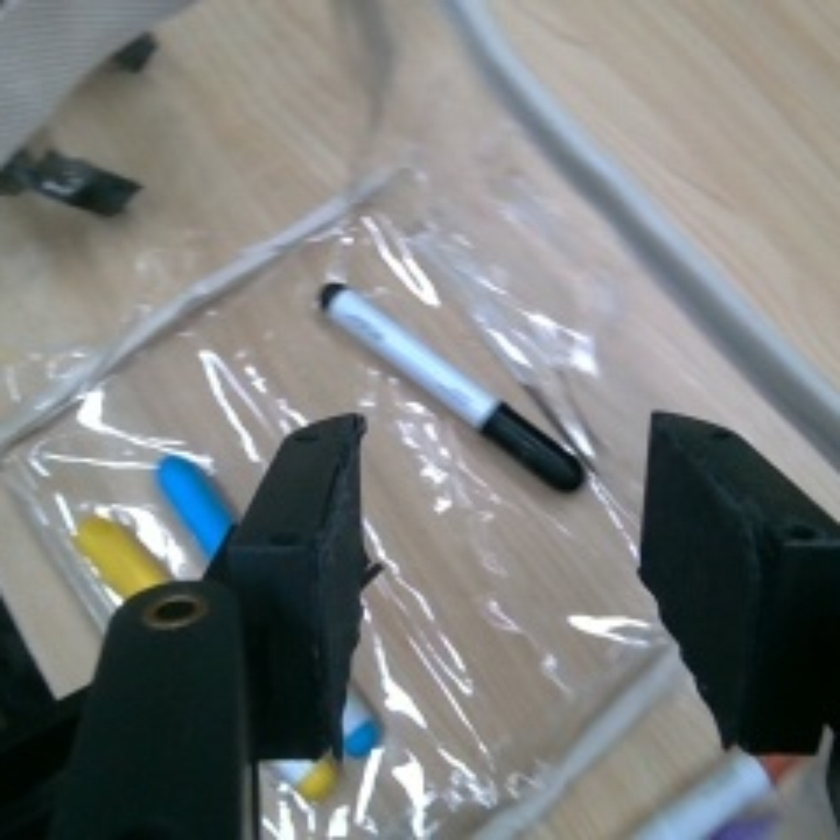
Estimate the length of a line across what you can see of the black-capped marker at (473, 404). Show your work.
True size ~ 13.2 cm
Edge pixels: (324, 292), (582, 485)
Apparent size = sqrt((582 - 324)**2 + (485 - 292)**2) = 322 px
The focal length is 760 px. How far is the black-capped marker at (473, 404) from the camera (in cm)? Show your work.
Distance from the camera = focal length * true size / apparent size = 760 * 13.2 / 322 = 31.2 cm
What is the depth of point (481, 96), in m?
0.37
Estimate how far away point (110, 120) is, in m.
0.36
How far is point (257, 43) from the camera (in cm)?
37.5
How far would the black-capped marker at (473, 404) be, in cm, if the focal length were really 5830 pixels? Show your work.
Distance from the camera = focal length * true size / apparent size = 5830 * 13.2 / 322 = 239.0 cm
